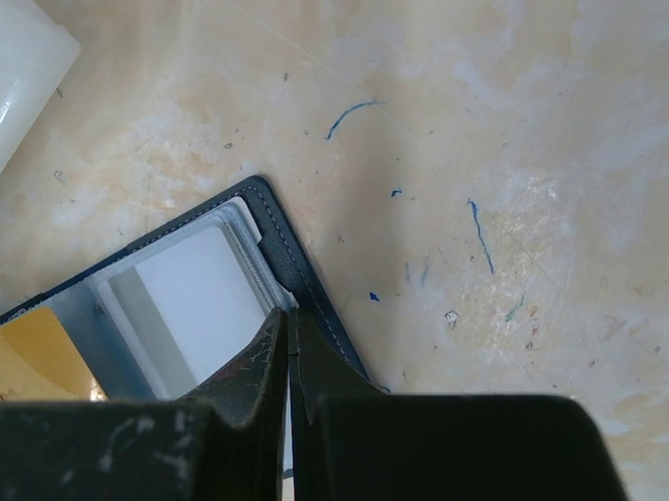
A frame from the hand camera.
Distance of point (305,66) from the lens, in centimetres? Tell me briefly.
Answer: Point (305,66) sits 13.8 cm from the camera.
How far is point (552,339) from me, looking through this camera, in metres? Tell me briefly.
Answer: The z-distance from the camera to point (552,339) is 0.147 m.
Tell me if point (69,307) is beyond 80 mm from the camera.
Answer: yes
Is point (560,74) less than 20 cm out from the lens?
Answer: yes
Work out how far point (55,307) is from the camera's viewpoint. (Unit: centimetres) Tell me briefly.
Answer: In this image, the depth of point (55,307) is roughly 16.9 cm.
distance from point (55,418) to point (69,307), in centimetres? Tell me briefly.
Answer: As the crow flies, point (55,418) to point (69,307) is 16.0 cm.
